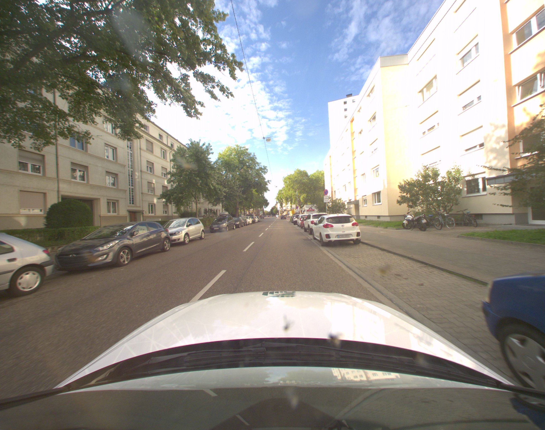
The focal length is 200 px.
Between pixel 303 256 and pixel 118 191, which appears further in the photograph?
pixel 118 191

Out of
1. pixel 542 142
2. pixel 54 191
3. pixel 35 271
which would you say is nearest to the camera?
pixel 35 271

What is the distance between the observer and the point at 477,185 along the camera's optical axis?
43.5ft

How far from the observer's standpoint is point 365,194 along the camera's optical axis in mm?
25635

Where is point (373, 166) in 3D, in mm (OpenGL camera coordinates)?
(10723, 5220, -22612)

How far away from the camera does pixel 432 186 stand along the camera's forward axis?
1301 cm

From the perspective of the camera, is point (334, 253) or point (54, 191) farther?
point (54, 191)

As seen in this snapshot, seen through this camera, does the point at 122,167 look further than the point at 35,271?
Yes

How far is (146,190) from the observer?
2848cm

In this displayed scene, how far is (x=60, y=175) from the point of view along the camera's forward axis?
1731 centimetres

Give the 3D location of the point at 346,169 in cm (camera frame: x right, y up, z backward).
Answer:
(1169, 726, -3406)

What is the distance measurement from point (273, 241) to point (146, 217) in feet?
79.5

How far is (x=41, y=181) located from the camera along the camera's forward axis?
1594 cm

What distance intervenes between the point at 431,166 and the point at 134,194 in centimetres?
3182

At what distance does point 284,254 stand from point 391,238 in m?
5.77

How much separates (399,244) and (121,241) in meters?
10.0

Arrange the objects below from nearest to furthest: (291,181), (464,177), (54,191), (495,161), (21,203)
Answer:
(495,161) < (464,177) < (21,203) < (54,191) < (291,181)

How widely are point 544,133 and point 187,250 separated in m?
12.3

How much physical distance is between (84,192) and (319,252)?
23.0 m

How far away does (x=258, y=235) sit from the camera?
15109 millimetres

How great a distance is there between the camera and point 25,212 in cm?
1505

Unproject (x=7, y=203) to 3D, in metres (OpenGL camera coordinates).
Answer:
(-18.31, 0.66, -13.88)

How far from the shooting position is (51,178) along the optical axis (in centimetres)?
1657
